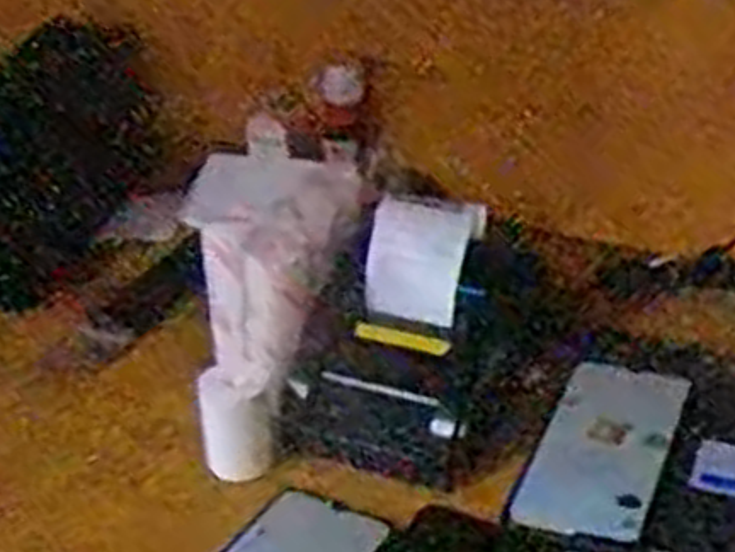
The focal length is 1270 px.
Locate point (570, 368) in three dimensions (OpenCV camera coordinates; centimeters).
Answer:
(11.8, 5.5, 75.1)

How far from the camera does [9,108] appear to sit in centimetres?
80.3

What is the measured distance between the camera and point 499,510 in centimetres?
68.5

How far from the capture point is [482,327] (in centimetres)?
75.3

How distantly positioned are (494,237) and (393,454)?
152 millimetres

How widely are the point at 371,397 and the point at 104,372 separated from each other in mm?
182

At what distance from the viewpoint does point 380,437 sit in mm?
714

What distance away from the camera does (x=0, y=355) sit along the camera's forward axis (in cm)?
82.0

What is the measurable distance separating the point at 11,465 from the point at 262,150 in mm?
356

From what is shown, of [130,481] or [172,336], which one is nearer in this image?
[130,481]

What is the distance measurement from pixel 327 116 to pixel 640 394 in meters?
0.33

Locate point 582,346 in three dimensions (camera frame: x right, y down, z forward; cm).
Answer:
(12.7, 4.2, 76.4)

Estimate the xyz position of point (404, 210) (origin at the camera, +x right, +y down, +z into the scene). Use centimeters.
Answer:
(2.2, -3.9, 76.5)

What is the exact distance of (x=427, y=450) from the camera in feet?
2.32

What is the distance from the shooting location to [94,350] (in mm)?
811

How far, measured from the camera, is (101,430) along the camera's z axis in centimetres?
76.2

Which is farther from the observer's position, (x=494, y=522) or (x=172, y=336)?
(x=172, y=336)

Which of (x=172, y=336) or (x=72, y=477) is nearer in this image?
(x=72, y=477)

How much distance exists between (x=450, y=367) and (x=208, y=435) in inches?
5.70

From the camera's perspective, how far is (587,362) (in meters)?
0.76

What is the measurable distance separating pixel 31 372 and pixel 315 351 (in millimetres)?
195
